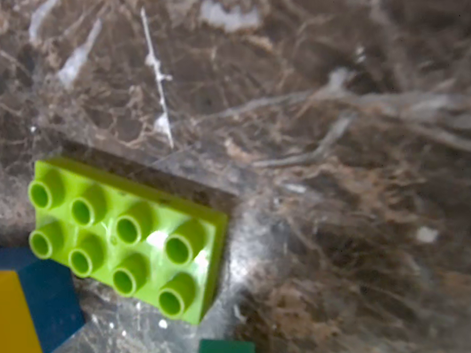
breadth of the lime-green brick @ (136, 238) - 32 mm
